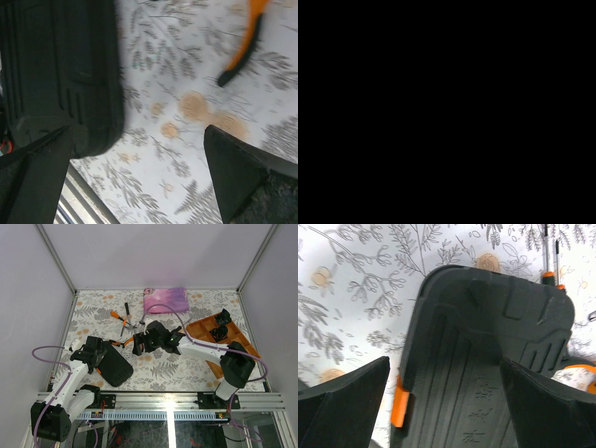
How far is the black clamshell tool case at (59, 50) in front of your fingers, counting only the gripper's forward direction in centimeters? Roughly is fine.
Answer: In the pointing direction, the distance still to close between the jaws and the black clamshell tool case at (59, 50) is 11 cm.
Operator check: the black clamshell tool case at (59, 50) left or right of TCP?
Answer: In this image, the black clamshell tool case at (59, 50) sits on the gripper's left.
